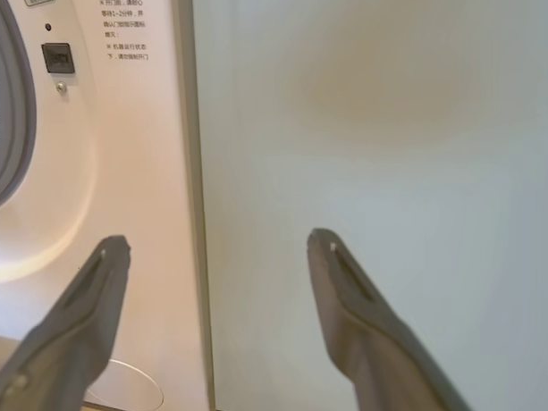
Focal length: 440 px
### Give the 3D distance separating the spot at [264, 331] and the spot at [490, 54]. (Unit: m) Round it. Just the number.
0.29

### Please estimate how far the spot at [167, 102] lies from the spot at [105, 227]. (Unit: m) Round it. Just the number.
0.14

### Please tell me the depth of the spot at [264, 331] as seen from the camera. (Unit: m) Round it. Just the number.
0.42

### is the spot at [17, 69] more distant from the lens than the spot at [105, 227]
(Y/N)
N

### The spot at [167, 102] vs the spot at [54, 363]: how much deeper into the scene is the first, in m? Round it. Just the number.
0.22

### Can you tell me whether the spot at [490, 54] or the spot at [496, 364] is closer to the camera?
spot at [490, 54]

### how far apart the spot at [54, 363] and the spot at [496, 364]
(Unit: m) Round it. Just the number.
0.42

